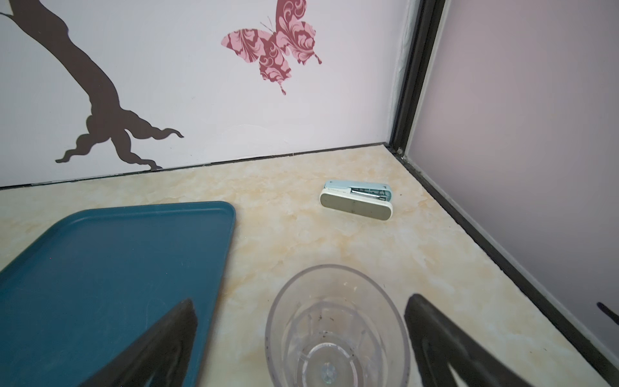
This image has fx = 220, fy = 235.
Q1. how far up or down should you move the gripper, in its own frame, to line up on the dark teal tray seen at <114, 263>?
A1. 12.0 cm down

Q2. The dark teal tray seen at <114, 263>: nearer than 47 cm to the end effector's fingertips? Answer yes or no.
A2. Yes

